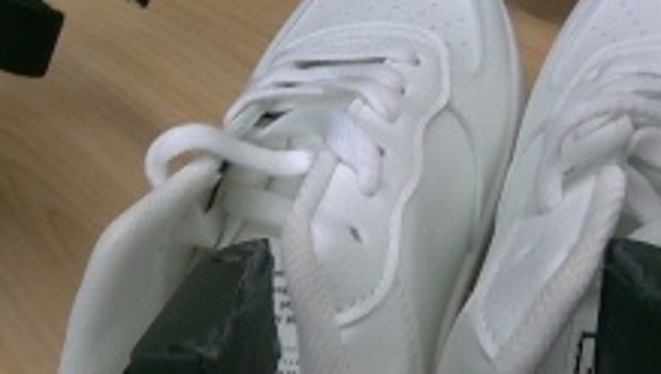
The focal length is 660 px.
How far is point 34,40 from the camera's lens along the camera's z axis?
18.0 centimetres

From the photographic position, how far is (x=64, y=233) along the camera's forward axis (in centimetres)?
28.6

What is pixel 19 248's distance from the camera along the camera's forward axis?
288 millimetres

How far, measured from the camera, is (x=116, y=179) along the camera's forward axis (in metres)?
0.297

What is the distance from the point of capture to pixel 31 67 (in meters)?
0.184

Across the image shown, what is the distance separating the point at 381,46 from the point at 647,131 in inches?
3.30

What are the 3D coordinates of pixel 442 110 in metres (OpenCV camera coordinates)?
(0.030, -0.020, 0.175)

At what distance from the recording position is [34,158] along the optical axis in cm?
32.1

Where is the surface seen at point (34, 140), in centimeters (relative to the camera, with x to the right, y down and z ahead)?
(-14.0, -2.1, 32.9)

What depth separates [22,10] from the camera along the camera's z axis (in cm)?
17.6

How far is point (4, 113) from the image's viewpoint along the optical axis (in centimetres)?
34.7

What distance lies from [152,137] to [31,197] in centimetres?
6.0

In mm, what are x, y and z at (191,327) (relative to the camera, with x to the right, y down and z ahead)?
(-16, 16, 76)

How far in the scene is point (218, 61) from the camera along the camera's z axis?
0.325m
